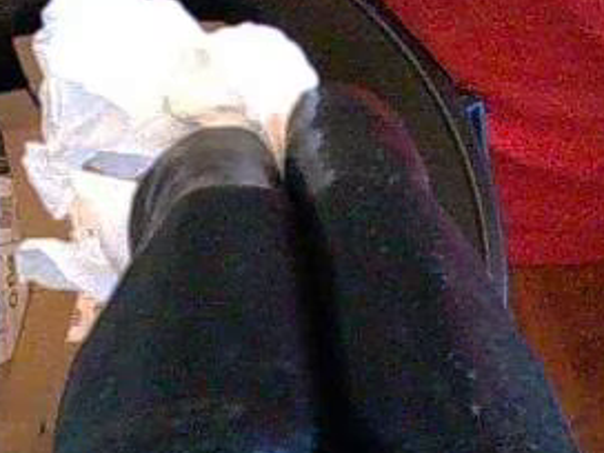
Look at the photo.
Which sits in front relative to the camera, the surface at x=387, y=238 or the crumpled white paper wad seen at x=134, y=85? surface at x=387, y=238
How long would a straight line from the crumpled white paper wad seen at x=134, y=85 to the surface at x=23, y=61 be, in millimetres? 288
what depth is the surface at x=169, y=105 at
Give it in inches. 4.5
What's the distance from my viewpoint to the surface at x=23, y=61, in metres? 0.380
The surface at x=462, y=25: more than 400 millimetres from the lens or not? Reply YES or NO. NO
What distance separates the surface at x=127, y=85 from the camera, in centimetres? 11.5
